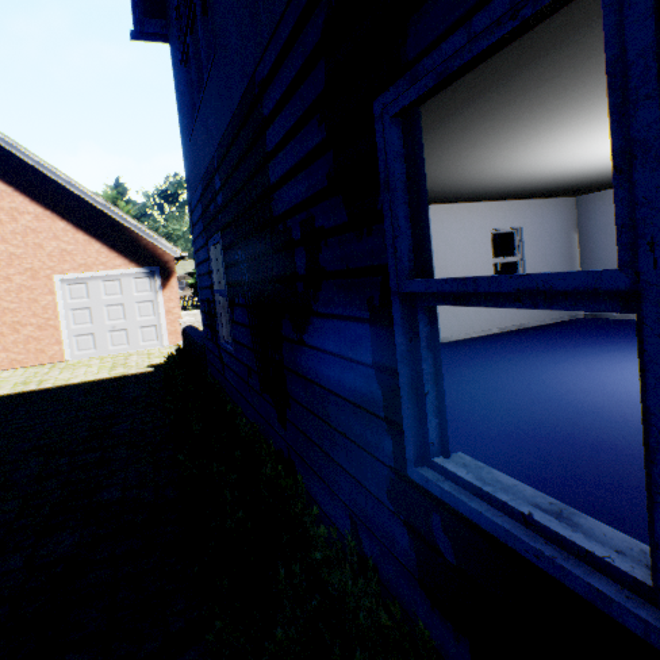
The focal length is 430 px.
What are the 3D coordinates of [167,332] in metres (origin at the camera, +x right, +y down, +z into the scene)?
(-6.17, 0.06, 15.90)

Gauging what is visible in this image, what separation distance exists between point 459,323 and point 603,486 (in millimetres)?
7175

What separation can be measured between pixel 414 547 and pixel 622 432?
3.64 metres

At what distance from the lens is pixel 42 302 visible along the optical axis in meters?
14.2

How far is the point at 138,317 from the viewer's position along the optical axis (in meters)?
15.5

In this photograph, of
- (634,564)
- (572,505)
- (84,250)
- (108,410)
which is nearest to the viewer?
(634,564)

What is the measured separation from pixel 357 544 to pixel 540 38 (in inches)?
131

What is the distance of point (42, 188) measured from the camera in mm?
13847

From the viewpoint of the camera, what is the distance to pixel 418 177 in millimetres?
1846

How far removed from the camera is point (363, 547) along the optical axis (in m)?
2.57

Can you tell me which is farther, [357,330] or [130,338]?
[130,338]

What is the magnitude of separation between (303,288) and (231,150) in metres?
2.19

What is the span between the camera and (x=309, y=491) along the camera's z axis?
339 cm

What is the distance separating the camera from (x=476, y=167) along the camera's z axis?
644 cm

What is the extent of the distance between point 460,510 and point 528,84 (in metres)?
3.39

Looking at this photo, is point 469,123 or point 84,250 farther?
point 84,250

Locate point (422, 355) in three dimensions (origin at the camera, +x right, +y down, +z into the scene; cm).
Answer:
(37, 10, 182)

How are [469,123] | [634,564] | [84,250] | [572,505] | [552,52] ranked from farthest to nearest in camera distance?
[84,250] > [469,123] > [572,505] > [552,52] > [634,564]

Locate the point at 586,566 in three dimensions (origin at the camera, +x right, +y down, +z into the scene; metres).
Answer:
(0.68, 0.63, 1.26)

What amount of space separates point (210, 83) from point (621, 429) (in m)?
5.78

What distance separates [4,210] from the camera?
13.5 metres

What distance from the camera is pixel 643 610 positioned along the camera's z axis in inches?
43.6

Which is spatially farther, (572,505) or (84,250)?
(84,250)
